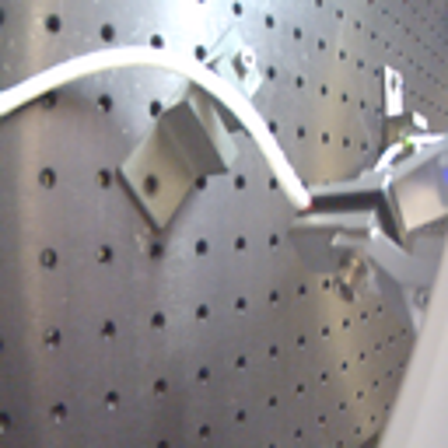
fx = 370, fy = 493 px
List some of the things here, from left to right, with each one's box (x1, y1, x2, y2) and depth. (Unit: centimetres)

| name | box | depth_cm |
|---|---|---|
| metal bracket | [119, 28, 262, 231] | 16.1 |
| metal bracket | [382, 66, 427, 147] | 28.0 |

